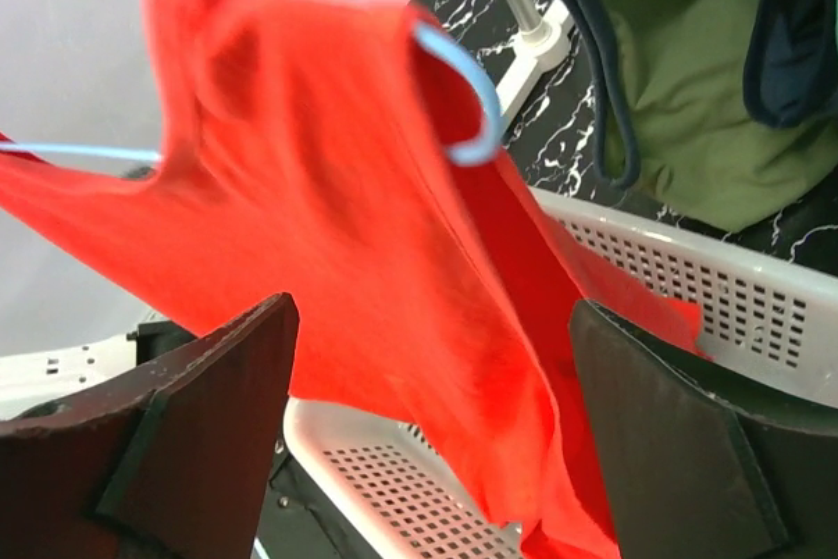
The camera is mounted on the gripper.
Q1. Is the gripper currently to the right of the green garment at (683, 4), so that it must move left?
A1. No

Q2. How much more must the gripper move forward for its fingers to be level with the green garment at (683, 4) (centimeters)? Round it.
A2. 30 cm

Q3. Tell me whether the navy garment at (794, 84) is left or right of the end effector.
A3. Right

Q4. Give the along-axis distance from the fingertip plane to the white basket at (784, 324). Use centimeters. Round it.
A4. 8 cm

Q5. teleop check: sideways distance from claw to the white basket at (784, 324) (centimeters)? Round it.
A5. Right 21 cm

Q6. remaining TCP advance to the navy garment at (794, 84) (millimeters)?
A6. 189 mm

